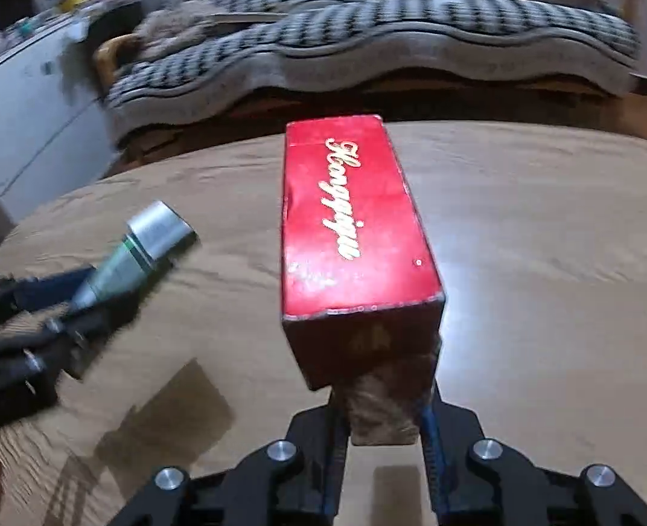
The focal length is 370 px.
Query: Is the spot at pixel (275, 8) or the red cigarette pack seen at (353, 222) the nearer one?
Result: the red cigarette pack seen at (353, 222)
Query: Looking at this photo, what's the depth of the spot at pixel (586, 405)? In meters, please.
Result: about 0.152 m
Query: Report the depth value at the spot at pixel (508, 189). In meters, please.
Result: about 0.281 m
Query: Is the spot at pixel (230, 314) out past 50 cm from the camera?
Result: nope
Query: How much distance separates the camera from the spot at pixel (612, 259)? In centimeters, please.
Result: about 20.8 cm
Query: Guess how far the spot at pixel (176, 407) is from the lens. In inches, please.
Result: about 8.5 in
